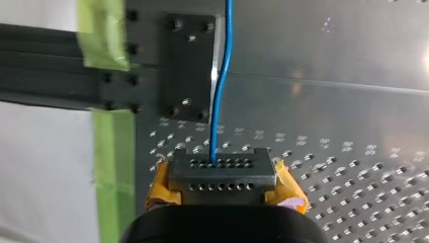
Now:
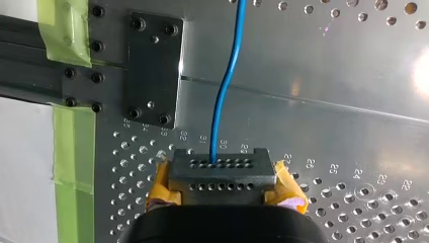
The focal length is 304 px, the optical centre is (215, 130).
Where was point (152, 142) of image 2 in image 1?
[189, 138]
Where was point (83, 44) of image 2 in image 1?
[120, 48]
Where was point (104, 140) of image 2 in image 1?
[143, 140]
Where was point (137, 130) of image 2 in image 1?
[174, 127]
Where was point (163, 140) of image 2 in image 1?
[200, 135]
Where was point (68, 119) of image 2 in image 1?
[107, 123]
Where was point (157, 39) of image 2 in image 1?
[190, 38]
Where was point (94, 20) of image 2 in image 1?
[130, 25]
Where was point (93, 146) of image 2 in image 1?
[132, 147]
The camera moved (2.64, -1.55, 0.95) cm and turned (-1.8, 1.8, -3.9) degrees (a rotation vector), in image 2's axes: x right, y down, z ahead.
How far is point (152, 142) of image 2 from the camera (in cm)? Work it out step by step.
In image 1: (189, 138)
Lens distortion: small
Corrected for the turn = (189, 138) rotated by (1.8, -1.8, 3.9) degrees = (179, 126)
Parallax in x = 179 - 152 = 27 px
Pixels from centre = 179 - 215 = -36 px
Depth = (focal length * move right - pixels from centre * move ahead) / parallax = (304 * 2.64 - (-36) * 0.95) / 27 = (802.56 - (-34.2)) / 27 = 836.76 / 27 = 31.0 cm
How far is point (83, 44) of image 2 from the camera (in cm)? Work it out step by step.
In image 1: (120, 48)
Lens distortion: small
Corrected for the turn = (120, 48) rotated by (1.8, -1.8, 3.9) degrees = (115, 30)
Parallax in x = 115 - 83 = 32 px
Pixels from centre = 115 - 215 = -100 px
Depth = (focal length * move right - pixels from centre * move ahead) / parallax = (304 * 2.64 - (-100) * 0.95) / 32 = (802.56 - (-95)) / 32 = 897.56 / 32 = 28.0 cm
